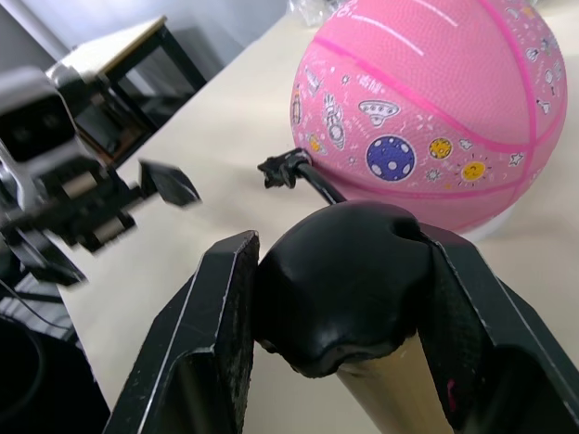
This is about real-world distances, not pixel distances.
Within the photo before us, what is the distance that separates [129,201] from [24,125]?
0.08 metres

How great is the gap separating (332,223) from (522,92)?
16.4cm

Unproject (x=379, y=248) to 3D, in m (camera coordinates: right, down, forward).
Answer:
(0.019, 0.006, 0.076)

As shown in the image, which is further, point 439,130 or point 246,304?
point 439,130

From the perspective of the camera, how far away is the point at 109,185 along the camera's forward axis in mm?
264

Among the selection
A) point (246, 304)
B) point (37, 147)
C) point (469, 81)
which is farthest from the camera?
point (37, 147)

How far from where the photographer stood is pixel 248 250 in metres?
0.09

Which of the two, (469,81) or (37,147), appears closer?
(469,81)

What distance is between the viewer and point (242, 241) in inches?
3.35

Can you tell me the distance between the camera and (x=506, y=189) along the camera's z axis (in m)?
0.21

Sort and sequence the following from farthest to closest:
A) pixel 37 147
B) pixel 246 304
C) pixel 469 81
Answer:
1. pixel 37 147
2. pixel 469 81
3. pixel 246 304

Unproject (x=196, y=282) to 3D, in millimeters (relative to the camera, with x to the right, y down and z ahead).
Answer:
(-18, 12, 70)

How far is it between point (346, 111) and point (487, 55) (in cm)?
7.5

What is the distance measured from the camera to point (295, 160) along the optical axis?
0.718ft

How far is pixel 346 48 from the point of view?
0.671ft

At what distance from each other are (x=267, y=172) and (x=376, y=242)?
158mm

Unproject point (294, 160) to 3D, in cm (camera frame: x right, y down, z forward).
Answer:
(0.3, -3.4, 21.9)

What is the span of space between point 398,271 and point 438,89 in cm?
14.2

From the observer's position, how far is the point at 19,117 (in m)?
0.23

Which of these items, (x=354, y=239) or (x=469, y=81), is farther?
(x=469, y=81)

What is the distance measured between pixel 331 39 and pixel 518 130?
4.63 inches

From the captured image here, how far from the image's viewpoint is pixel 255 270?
0.295 ft

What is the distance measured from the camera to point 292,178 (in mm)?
220
